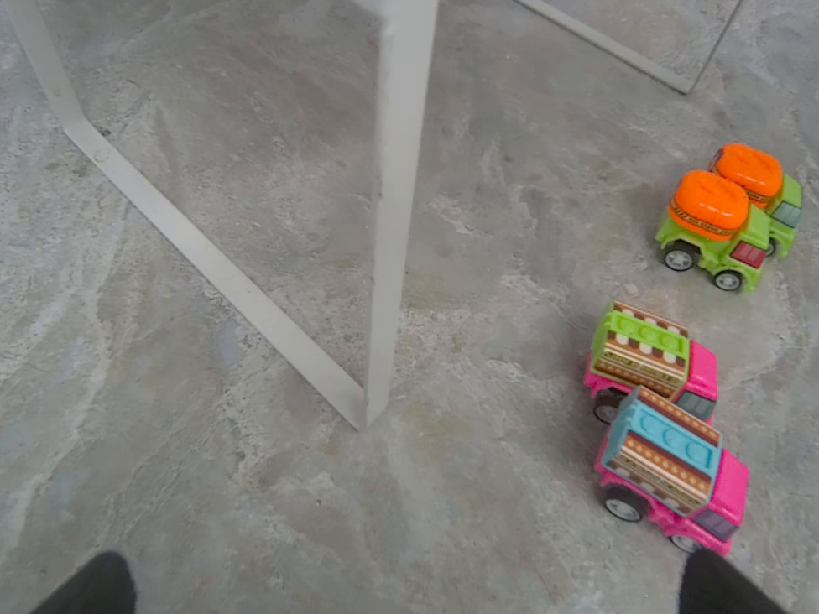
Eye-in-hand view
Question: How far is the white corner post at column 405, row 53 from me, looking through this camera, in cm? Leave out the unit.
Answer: 8.9

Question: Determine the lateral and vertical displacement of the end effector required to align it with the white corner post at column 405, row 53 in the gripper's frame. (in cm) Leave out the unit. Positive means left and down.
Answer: -0.1, -7.4

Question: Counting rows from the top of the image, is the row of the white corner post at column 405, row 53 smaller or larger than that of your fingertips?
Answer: smaller

